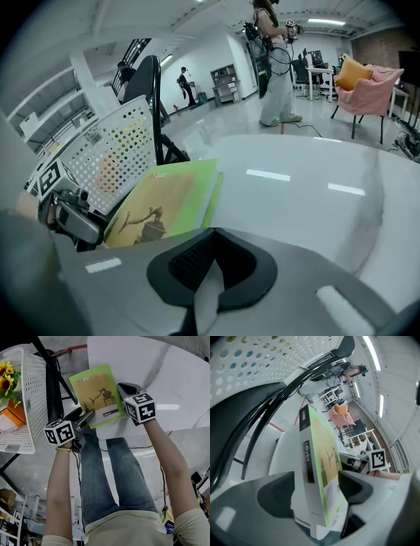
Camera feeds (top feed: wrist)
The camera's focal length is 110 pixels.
Depth-wise, the spot at pixel (189, 142) or the spot at pixel (279, 192): which comes first?
spot at pixel (279, 192)
Judging from the image, how far is the spot at pixel (218, 96) from the spot at pixel (279, 192)? (Unit: feet) Number only.
14.2
From where this photo was taken, how far away is the spot at pixel (237, 116)? (Unit: feet) Number only.
6.5
Depth of the spot at pixel (298, 169) from the viewer? (Unit: feet) Number only.
0.4
I'd like the distance from the camera to the spot at pixel (250, 113). (Unit: feet) Number only.
6.1
